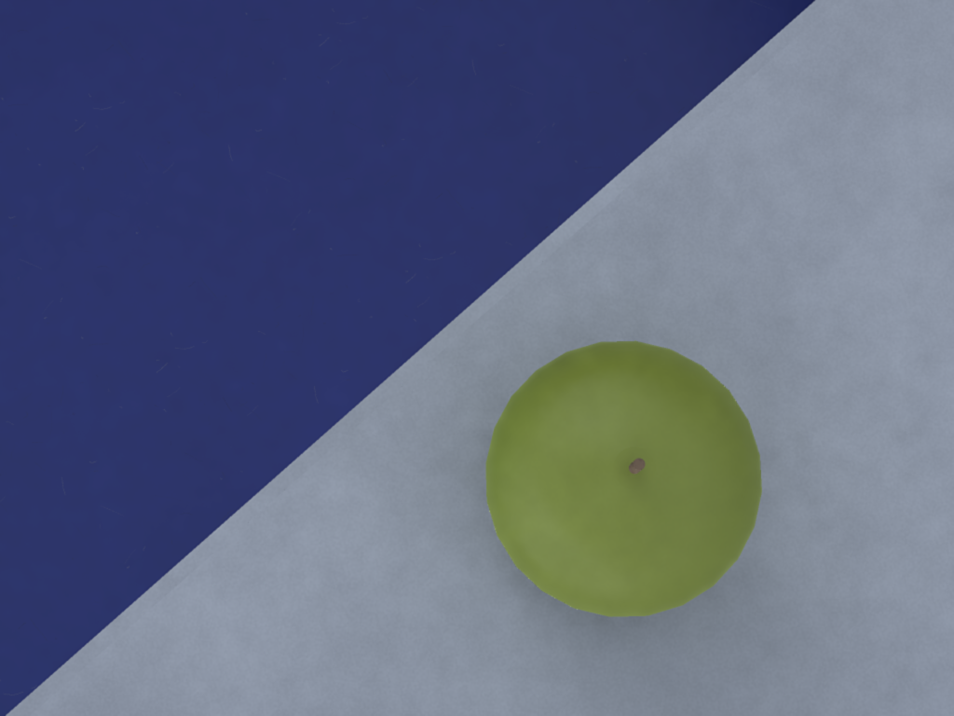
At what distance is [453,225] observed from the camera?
1.043 meters

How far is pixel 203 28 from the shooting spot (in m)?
1.063

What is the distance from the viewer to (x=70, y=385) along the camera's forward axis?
102.7 centimetres

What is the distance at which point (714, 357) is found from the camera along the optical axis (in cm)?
40.9

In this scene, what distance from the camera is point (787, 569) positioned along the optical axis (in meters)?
0.401

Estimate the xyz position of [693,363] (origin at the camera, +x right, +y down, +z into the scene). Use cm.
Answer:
(4.9, 0.1, 36.8)

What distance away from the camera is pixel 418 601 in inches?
15.74

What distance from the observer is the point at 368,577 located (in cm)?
40.1

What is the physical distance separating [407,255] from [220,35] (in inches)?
7.61

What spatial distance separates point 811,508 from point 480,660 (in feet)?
0.299

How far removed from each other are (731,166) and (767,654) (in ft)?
0.407

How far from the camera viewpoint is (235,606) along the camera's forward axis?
40.0 cm

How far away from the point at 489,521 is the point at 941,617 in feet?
0.375

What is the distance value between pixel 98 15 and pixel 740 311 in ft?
2.484

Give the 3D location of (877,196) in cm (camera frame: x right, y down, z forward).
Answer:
(10.3, -4.2, 41.5)

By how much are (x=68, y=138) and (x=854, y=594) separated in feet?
2.530

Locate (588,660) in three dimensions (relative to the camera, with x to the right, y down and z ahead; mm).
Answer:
(27, 75, 398)

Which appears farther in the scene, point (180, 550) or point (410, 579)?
point (180, 550)

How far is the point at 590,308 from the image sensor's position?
411 mm

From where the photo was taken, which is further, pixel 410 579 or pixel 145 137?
pixel 145 137

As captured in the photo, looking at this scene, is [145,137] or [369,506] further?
[145,137]
